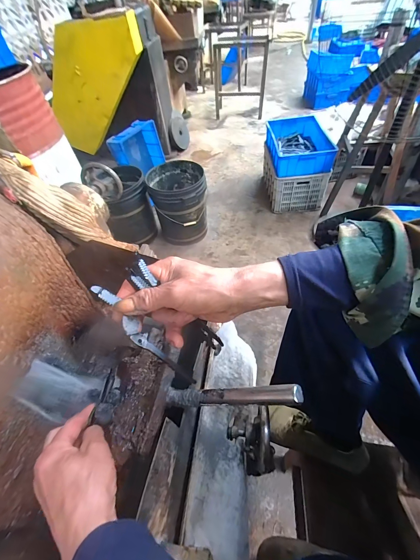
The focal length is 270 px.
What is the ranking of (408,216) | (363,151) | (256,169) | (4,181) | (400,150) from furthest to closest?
(256,169), (363,151), (400,150), (408,216), (4,181)

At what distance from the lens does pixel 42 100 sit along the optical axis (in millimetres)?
1461

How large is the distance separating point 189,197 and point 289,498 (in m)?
1.483

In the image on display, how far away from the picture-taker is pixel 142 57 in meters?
2.154

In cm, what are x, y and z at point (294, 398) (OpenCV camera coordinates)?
(8.3, 11.5, 25.9)

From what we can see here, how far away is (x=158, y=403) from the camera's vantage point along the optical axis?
1.130 feet

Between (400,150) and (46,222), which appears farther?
(400,150)

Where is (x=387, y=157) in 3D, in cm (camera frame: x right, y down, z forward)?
(104.5, -72.1, 156.6)

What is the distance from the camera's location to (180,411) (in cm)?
35.8

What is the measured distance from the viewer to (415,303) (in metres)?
0.266

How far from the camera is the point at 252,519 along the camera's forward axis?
920 mm

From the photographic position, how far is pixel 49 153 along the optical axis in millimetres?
1541

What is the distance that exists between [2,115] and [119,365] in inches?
61.62

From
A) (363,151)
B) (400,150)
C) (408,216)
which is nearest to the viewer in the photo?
(408,216)

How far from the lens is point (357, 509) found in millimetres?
578

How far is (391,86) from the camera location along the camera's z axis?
1.056 metres

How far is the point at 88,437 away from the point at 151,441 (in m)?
0.072

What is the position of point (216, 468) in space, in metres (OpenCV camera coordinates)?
(0.011, 0.306, 0.430)

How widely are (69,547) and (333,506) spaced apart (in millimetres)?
611

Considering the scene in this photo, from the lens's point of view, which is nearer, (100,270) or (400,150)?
(100,270)

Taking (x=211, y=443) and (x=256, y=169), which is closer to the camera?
(x=211, y=443)

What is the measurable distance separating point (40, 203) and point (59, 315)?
22.6cm

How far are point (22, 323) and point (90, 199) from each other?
32.6 cm
